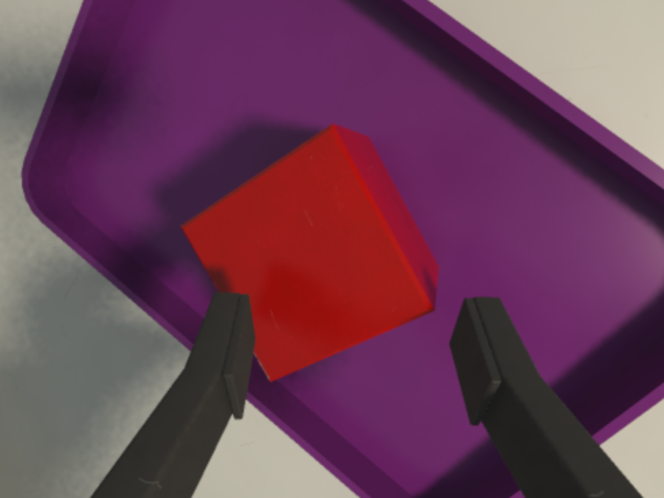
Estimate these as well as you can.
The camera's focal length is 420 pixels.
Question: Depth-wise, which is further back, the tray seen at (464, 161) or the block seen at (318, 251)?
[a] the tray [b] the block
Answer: [a] the tray

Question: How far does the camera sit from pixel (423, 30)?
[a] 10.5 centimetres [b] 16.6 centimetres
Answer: [b] 16.6 centimetres

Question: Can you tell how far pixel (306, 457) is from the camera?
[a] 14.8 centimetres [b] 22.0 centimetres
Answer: [b] 22.0 centimetres

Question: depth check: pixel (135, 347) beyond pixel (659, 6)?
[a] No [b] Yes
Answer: [b] Yes

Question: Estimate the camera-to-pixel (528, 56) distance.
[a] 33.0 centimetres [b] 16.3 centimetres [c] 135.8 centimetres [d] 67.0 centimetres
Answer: [b] 16.3 centimetres

